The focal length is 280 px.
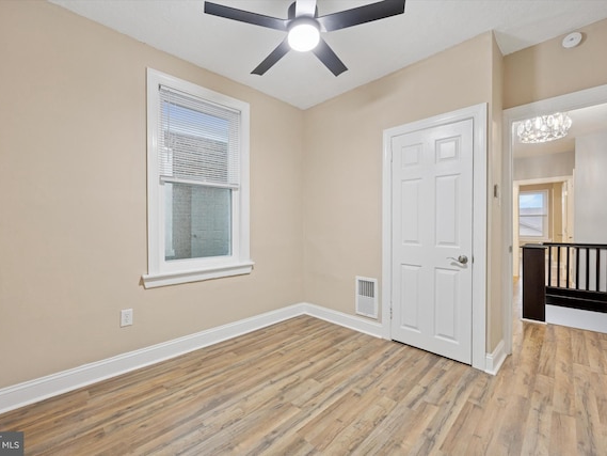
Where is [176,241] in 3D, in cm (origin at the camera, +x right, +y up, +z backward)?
(-125, -14, -265)

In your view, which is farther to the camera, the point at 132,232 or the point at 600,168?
the point at 600,168

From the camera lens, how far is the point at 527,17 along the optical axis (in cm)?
219

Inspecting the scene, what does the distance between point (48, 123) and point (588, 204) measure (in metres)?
7.59

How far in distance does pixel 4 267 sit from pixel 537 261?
550 centimetres

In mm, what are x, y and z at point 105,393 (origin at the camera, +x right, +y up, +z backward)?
(-1454, -1209, -1951)

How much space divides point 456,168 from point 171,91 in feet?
8.95

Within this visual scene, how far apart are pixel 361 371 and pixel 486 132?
7.44 feet

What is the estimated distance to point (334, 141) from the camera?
3540 mm

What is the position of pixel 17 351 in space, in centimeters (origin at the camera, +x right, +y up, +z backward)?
(-194, -84, -178)

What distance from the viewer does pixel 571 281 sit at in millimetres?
5671

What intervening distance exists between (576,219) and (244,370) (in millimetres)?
6356

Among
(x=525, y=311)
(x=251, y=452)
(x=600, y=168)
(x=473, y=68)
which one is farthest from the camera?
(x=600, y=168)

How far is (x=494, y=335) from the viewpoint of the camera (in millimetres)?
2485

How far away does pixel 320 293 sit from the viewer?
3.70 m

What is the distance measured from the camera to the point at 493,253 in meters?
2.46

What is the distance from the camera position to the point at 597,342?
3.01m

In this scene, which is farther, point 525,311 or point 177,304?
point 525,311

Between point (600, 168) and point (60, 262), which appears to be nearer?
point (60, 262)

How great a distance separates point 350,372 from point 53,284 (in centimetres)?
239

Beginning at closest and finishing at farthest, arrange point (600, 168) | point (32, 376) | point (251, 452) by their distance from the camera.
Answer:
point (251, 452), point (32, 376), point (600, 168)

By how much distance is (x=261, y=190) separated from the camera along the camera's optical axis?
11.1ft

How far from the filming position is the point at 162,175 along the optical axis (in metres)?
2.50
